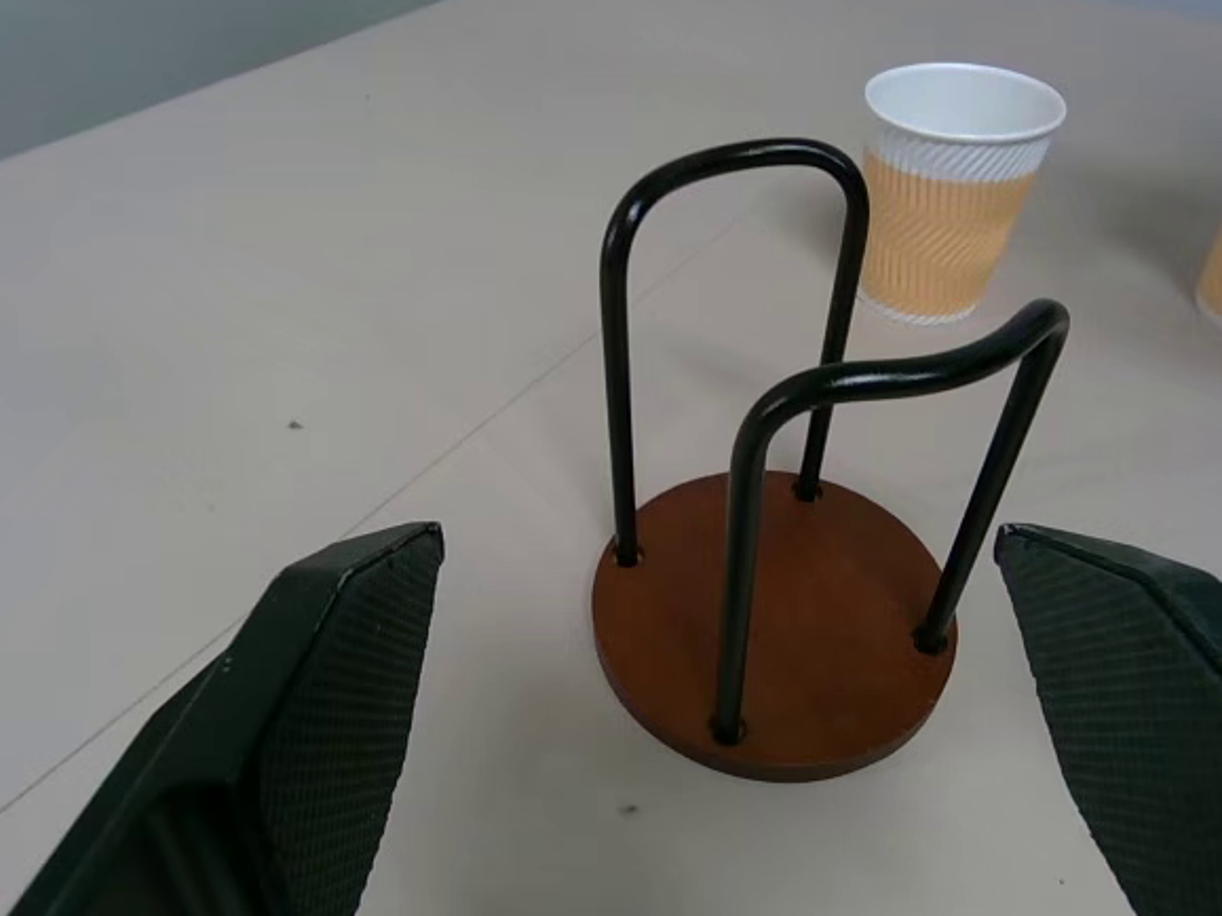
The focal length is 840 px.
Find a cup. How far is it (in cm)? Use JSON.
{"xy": [957, 150], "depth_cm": 29.6}
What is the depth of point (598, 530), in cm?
28.2
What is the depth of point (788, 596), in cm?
25.0
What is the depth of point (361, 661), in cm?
7.7
